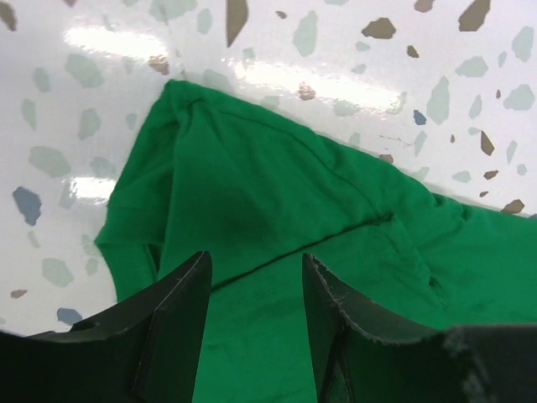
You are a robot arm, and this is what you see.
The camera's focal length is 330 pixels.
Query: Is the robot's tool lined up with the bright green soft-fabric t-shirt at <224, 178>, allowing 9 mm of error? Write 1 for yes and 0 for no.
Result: 0
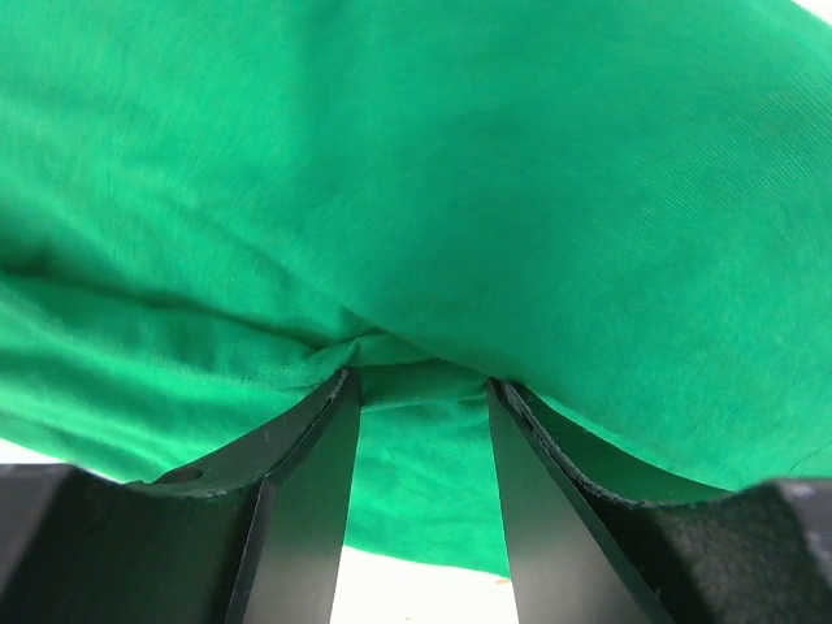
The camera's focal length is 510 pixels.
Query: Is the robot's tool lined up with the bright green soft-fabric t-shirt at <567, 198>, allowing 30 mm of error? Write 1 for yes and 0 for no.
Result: 0
